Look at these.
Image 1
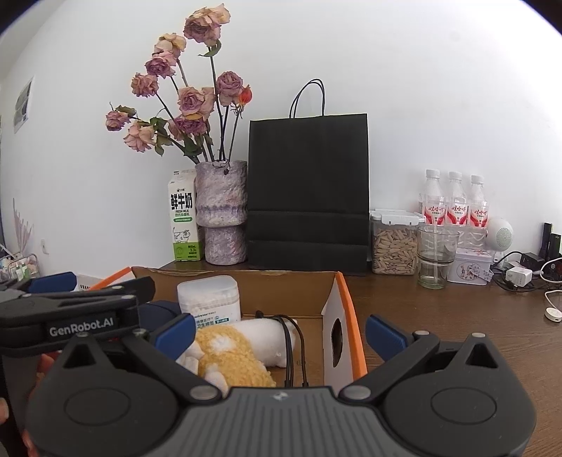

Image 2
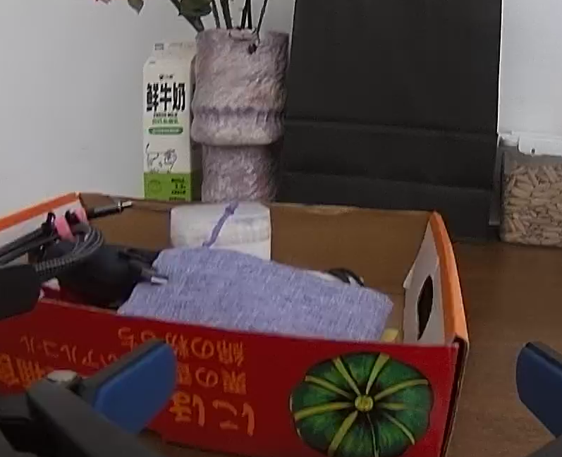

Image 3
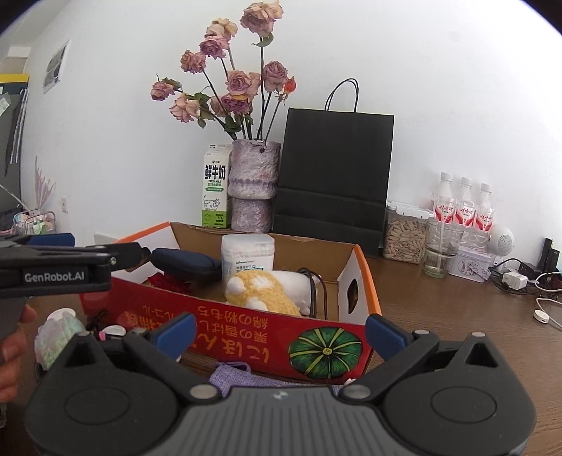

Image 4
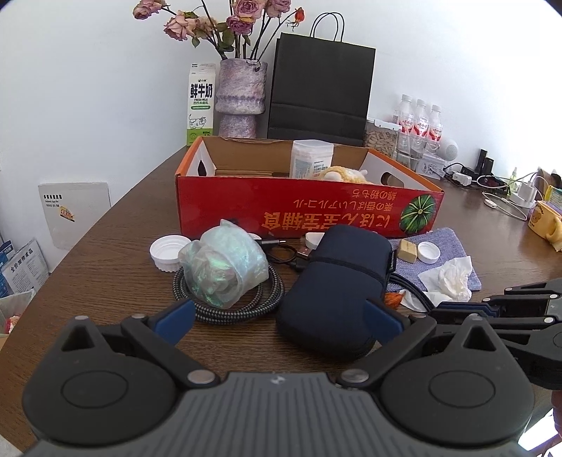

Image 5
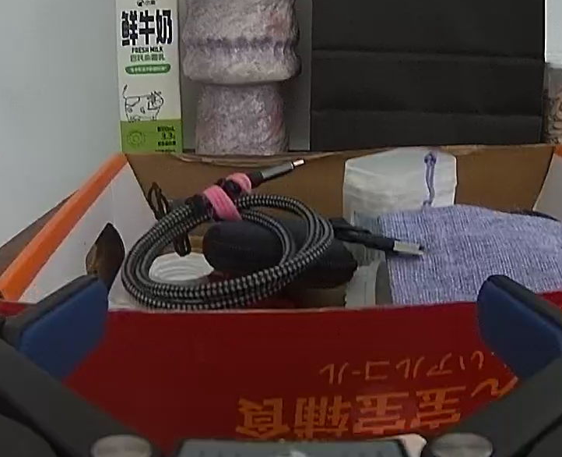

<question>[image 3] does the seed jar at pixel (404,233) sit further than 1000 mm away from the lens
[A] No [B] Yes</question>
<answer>A</answer>
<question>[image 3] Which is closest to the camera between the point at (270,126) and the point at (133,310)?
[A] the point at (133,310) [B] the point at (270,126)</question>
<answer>A</answer>
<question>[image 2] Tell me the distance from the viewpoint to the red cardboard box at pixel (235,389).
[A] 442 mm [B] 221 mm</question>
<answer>B</answer>
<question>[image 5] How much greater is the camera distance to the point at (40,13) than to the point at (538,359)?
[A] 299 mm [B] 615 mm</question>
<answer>B</answer>
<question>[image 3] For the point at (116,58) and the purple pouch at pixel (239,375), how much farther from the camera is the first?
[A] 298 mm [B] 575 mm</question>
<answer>B</answer>
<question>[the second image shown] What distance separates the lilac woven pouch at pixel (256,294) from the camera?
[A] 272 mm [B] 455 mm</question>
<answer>A</answer>
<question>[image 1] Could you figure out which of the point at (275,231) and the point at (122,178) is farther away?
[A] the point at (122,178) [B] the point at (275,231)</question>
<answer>A</answer>
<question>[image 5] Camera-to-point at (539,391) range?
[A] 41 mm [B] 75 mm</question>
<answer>B</answer>
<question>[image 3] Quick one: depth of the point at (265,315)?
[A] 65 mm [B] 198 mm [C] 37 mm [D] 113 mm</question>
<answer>B</answer>
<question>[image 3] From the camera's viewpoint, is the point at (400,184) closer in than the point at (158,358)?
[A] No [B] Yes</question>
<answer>A</answer>
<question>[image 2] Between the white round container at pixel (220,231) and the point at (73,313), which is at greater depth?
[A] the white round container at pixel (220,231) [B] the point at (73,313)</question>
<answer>A</answer>
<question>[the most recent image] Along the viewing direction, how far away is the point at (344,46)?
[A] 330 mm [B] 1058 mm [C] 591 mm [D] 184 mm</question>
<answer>C</answer>
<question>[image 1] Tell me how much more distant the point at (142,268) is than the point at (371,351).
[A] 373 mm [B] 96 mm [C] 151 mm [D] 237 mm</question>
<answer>B</answer>
